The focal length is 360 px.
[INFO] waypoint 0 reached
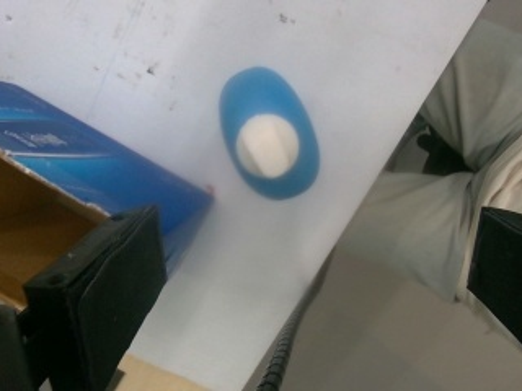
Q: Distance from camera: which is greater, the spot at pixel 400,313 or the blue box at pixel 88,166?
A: spot at pixel 400,313
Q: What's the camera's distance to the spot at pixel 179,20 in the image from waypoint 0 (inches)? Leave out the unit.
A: 14.2
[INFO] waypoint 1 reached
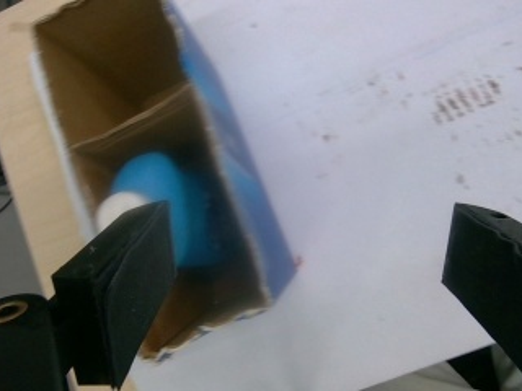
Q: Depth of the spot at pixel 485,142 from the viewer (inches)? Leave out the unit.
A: 14.0
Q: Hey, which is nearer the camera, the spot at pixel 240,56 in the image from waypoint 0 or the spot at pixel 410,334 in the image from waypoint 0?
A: spot at pixel 240,56 in the image from waypoint 0
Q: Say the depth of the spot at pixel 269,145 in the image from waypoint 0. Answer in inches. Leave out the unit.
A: 6.9
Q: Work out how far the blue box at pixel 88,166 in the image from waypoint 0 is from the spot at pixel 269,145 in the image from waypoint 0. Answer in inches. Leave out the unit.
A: 6.8
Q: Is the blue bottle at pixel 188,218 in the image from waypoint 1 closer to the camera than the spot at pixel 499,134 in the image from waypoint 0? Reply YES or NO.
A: YES.
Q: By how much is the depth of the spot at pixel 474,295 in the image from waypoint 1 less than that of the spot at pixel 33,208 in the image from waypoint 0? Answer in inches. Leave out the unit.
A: 11.1
